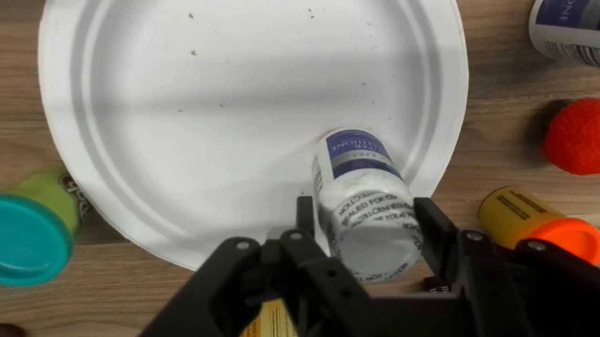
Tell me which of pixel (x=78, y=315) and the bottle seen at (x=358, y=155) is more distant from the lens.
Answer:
Pixel (x=78, y=315)
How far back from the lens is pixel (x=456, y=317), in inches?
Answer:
3.5 inches
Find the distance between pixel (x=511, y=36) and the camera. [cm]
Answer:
19.4 centimetres
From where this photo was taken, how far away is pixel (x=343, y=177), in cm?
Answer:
15.4 centimetres
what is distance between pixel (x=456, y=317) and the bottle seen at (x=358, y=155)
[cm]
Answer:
9.2 centimetres
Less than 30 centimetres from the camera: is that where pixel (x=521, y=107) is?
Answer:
Yes
